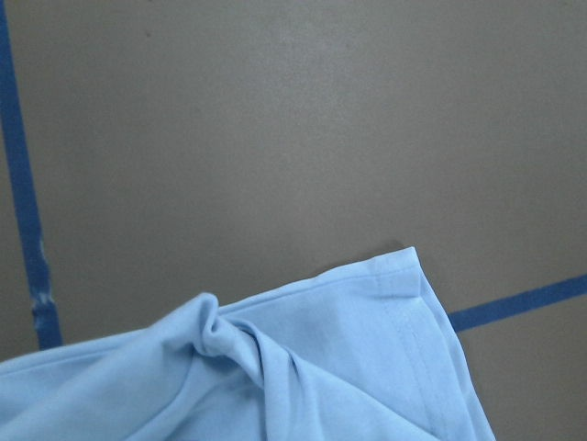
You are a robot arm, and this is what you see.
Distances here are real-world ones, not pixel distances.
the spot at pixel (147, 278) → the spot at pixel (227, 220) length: 0.047 m.
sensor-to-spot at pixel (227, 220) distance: 0.211 m.
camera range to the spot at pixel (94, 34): 0.223 m.
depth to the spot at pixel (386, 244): 0.219 m.
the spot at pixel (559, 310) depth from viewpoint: 0.222 m.
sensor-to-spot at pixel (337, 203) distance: 0.220 m.
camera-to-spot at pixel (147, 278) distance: 0.201 m.
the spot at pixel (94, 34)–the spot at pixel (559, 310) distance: 0.284 m.
